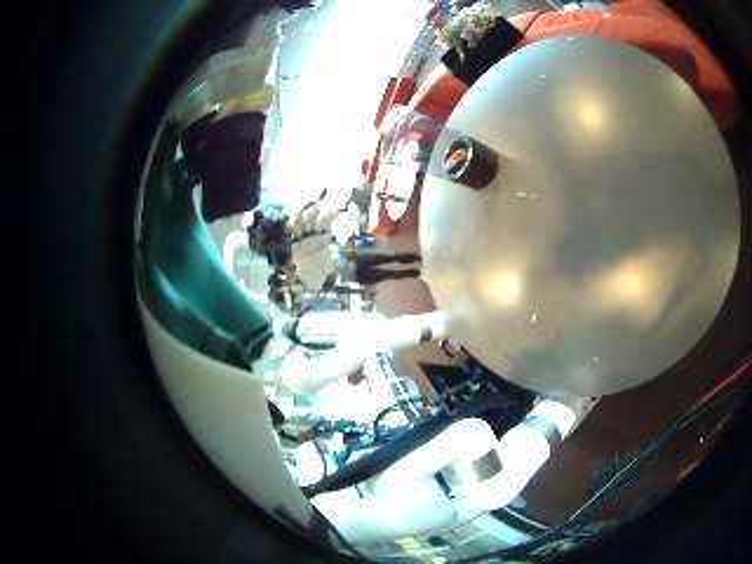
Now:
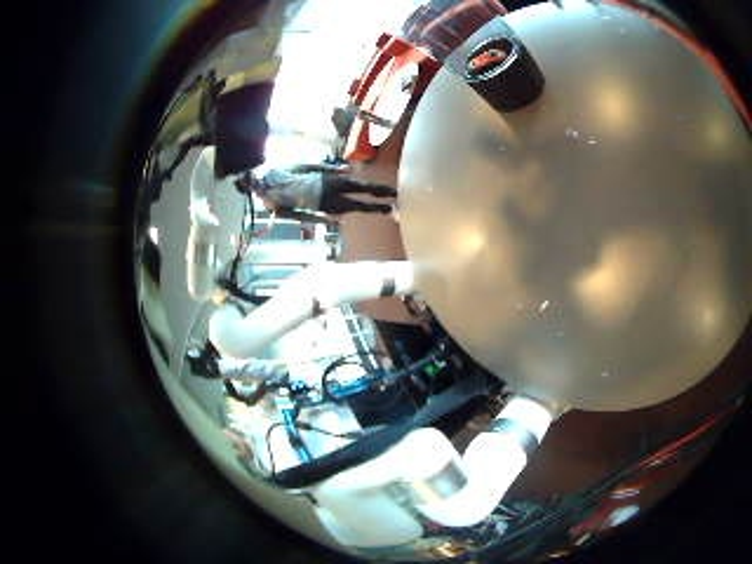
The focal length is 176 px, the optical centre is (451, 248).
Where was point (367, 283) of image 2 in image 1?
[408, 333]
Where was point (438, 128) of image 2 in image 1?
[440, 206]
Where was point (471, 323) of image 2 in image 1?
[493, 346]
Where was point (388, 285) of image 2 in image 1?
[426, 332]
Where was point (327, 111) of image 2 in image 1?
[346, 195]
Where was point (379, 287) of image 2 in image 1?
[418, 335]
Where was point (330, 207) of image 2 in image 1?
[365, 278]
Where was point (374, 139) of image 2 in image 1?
[393, 214]
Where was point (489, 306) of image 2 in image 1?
[502, 329]
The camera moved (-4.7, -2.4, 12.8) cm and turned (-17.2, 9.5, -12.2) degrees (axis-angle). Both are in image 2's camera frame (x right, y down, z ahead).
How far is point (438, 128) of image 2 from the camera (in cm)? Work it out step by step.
Same point in image 1: (440, 206)
Lens distortion: too large to triangulate
Depth ≈ 39.2 cm
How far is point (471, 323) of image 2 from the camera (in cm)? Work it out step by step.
Same point in image 1: (493, 346)
Lens distortion: too large to triangulate
Depth ≈ 32.6 cm
